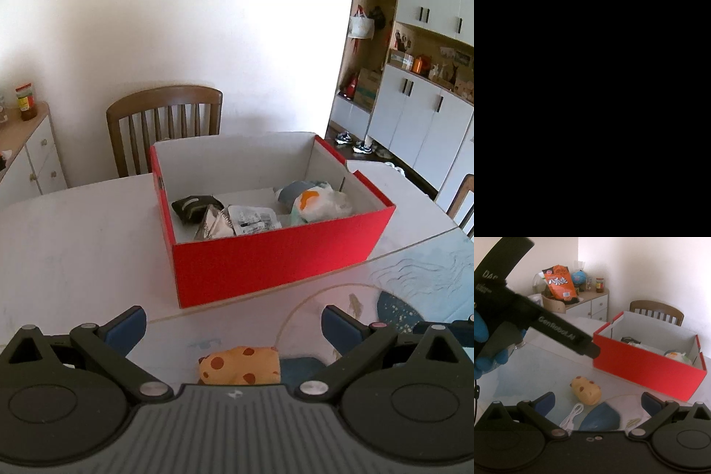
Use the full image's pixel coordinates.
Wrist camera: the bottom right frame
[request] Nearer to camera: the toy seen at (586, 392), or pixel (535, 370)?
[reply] The toy seen at (586, 392)
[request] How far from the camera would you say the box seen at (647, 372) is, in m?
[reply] 0.289 m
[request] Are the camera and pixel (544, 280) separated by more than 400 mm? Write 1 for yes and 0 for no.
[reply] 1
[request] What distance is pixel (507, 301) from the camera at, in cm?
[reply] 9.5 cm
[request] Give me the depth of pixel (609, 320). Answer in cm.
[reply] 131.7 cm
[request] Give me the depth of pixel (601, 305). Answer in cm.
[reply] 110.1 cm
